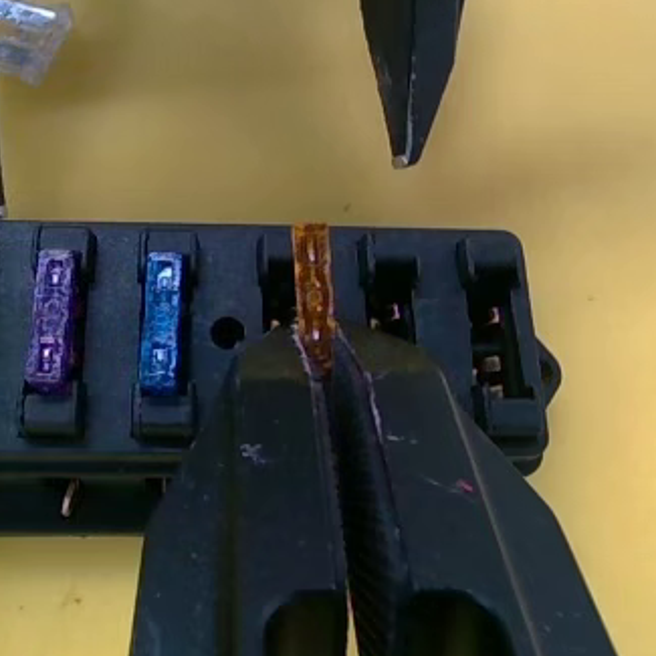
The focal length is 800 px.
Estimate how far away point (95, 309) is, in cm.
11.8
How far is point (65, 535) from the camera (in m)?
0.126
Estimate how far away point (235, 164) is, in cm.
15.6
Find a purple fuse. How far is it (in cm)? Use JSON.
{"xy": [55, 297], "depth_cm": 11.6}
